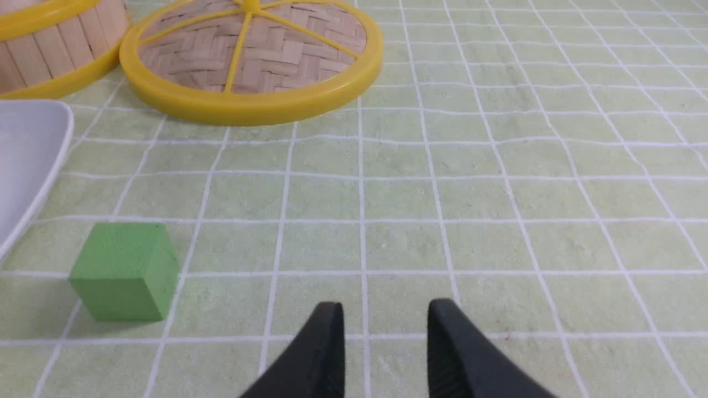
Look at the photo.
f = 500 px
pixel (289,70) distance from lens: 15.6 inches.
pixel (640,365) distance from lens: 9.5 inches.
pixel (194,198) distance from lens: 12.5 inches.
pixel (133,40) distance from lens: 17.0 inches.
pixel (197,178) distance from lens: 13.0 inches.
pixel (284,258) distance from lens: 11.2 inches.
